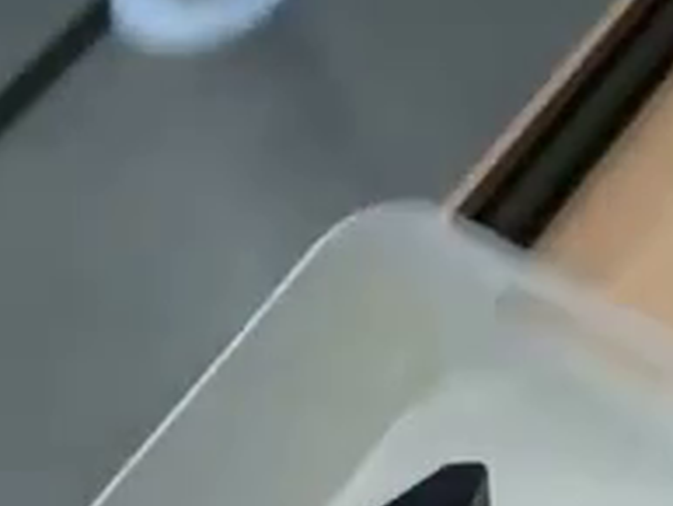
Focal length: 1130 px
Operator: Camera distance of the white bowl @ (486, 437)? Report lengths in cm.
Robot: 33.9 centimeters
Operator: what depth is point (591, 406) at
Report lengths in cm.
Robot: 30.9 centimeters
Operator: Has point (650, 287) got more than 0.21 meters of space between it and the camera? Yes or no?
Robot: yes
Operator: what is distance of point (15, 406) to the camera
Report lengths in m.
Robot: 1.517 meters
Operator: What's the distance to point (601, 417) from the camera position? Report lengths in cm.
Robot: 30.8 centimeters
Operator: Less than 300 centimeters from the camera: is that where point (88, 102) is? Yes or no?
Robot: yes
